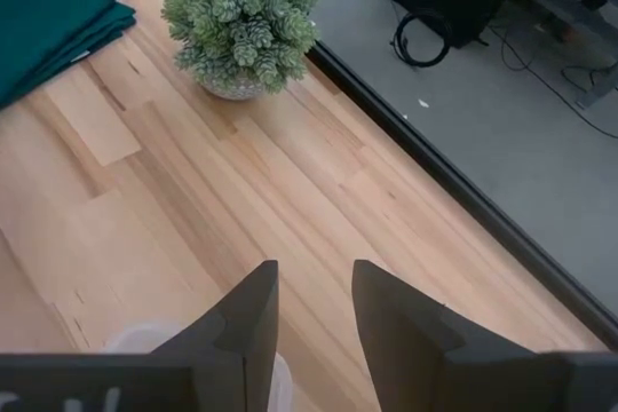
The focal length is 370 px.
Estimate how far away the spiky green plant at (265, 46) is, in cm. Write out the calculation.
Physical span ~ 12.0 cm
Endpoints: (184, 46), (311, 46)
Apparent span = 311 - 184 = 127 px
Depth = focal length * physical span / apparent span = 370 * 12.0 / 127 = 35.0 cm
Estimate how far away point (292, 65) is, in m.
0.35
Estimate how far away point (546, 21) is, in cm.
241.3
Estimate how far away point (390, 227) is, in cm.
39.3
